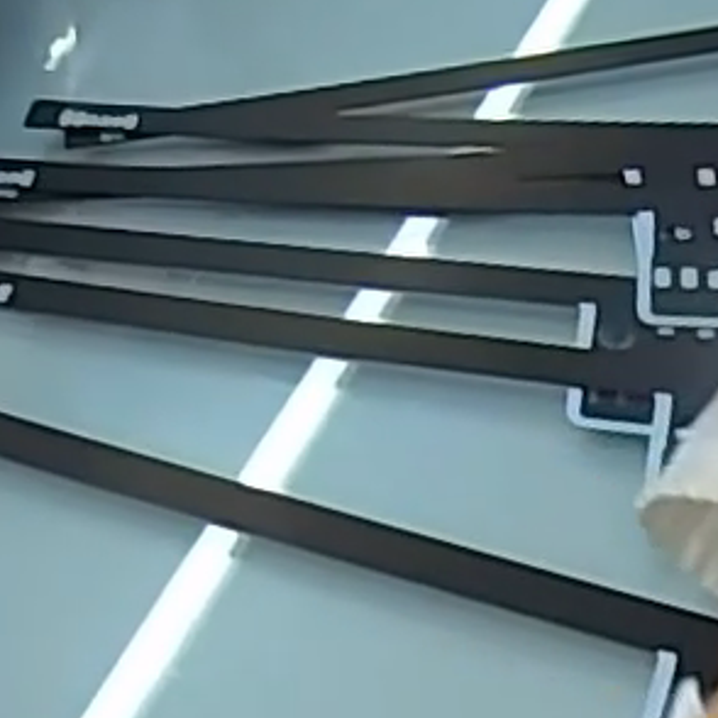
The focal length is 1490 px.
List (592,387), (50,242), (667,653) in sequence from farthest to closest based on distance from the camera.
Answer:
(50,242) > (592,387) > (667,653)

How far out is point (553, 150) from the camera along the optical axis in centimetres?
37.8

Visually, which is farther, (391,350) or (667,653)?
(391,350)

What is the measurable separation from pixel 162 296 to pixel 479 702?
122mm

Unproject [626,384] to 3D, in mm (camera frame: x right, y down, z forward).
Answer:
(58, 5, 324)

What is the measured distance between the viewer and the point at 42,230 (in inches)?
14.67

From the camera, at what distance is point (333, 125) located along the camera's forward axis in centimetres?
38.9

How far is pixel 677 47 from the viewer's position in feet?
1.310

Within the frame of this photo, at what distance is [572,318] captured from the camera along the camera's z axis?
0.339 meters

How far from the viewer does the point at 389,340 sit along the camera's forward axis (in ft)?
1.114

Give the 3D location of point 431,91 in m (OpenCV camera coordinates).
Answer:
(0.019, -0.072, 0.395)

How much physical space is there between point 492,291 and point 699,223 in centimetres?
5.2

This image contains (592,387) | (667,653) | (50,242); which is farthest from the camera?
(50,242)

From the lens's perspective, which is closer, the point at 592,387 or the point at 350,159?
the point at 592,387

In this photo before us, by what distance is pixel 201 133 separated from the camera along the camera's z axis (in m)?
0.391

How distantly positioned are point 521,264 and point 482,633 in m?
0.093

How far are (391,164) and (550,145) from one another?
41 millimetres

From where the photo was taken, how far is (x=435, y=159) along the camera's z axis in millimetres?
378

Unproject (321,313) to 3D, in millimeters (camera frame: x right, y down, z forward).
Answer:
(-9, -11, 348)

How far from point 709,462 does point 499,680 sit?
6.5cm

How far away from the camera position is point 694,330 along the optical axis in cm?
33.2

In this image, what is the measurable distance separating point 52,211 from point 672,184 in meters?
0.155
